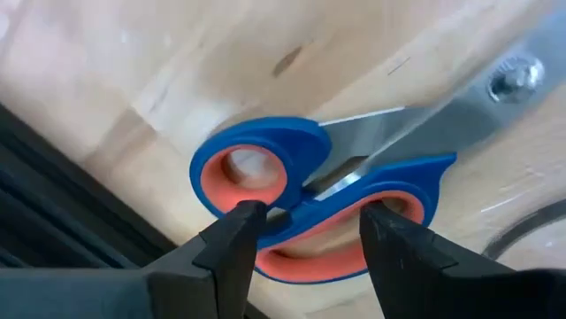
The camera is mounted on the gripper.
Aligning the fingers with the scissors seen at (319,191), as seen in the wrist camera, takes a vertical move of 0.4 inches up.
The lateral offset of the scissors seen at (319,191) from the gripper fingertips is 0.1 inches right.
